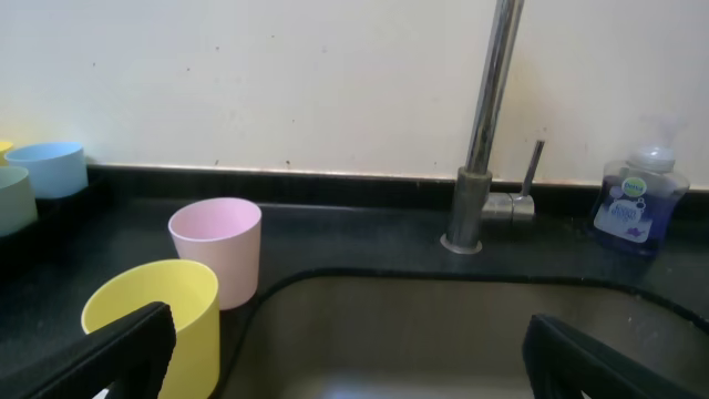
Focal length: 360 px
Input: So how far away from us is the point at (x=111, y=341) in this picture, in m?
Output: 0.074 m
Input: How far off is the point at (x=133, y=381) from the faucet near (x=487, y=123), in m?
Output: 0.358 m
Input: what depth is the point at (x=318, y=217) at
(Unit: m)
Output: 0.484 m
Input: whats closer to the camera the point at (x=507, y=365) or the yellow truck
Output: Can't see any yellow truck
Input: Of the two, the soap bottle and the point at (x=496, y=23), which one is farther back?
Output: The soap bottle
